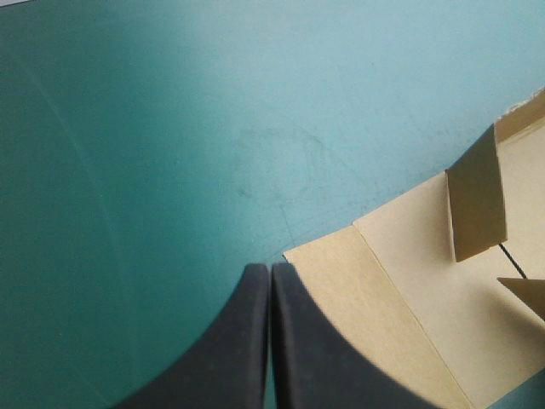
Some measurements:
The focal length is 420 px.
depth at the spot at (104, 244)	0.37 meters
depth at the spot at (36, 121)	0.42 meters
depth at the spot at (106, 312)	0.36 meters
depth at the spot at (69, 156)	0.40 meters
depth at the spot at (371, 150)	0.40 meters
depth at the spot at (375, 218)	0.38 meters
